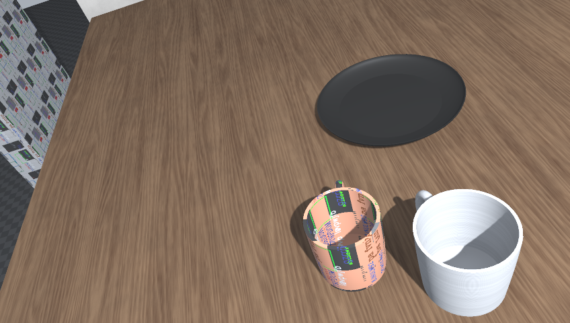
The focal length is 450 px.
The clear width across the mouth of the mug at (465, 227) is 0.09 m.
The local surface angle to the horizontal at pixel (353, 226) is 88°.
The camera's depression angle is 42°.
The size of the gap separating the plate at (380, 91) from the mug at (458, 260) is 0.13 m.
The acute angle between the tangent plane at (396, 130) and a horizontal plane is 0°.
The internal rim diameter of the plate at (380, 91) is 0.22 m.
